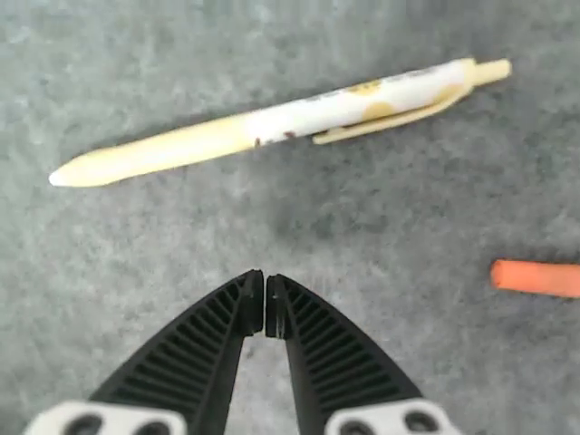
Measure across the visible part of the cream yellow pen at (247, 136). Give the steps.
Physical size ≈ 15.2 cm
Edge pixels: (55, 185), (511, 71)
Size in pixels = √((511 - 55)² + (185 - 71)²) = 470 px
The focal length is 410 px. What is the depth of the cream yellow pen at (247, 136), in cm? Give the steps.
Depth = focal length · physical size / size in pixels = 410 · 15.2 / 470 = 13.3 cm
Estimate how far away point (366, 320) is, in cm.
14.3
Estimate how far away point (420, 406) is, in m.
0.076
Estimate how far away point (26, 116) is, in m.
0.137
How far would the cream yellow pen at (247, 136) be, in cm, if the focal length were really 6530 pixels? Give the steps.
Depth = focal length · physical size / size in pixels = 6530 · 15.2 / 470 = 211.2 cm
